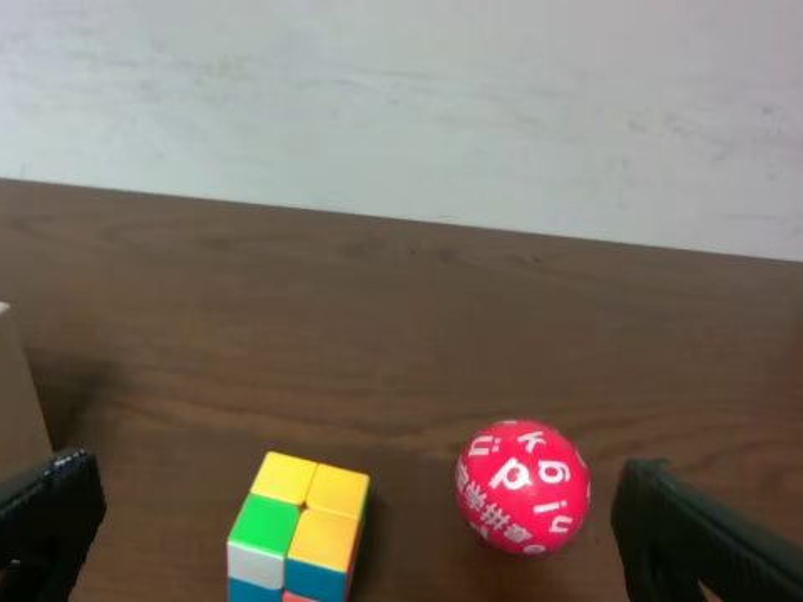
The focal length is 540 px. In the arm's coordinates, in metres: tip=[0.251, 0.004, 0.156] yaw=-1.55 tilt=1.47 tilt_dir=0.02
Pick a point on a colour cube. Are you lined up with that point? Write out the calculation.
Colour cube: at (293, 540)
Where the gripper would land if lowered straight down: below the picture
Gap right in the picture: about -0.018 m
Gap up in the picture: about 0.071 m
Picture right, in the arm's axes = (cos(yaw), sin(yaw)) = (cos(-1.55), sin(-1.55)) = (0.021, -1.000)
Picture up, in the arm's axes = (-sin(yaw), cos(yaw)) = (1.000, 0.021)
Move = gap right * picture right + gap up * picture up = -0.018 * (0.021, -1.000) + 0.071 * (1.000, 0.021) = (0.071, 0.019) m
Goal = tip + move = (0.251, 0.004) + (0.071, 0.019) = (0.322, 0.023) m
Length of the move = sqrt(0.071^2 + 0.019^2) = 0.073 m
Lined up (within 0.02 m)? 0.073 >= 0.02, so no
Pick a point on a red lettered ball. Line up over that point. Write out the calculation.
Red lettered ball: at (524, 490)
Where the gripper would land if lowered straight down: below the picture
Gap right in the picture: about 0.082 m
Gap up in the picture: about 0.101 m
Picture right, in the arm's axes = (cos(yaw), sin(yaw)) = (cos(-1.55), sin(-1.55)) = (0.021, -1.000)
Picture up, in the arm's axes = (-sin(yaw), cos(yaw)) = (1.000, 0.021)
Move = gap right * picture right + gap up * picture up = 0.082 * (0.021, -1.000) + 0.101 * (1.000, 0.021) = (0.103, -0.080) m
Goal = tip + move = (0.251, 0.004) + (0.103, -0.080) = (0.354, -0.076) m
Length of the move = sqrt(0.103^2 + (-0.080)^2) = 0.130 m
Lined up before moving (within 0.02 m)? 0.130 >= 0.02, so no
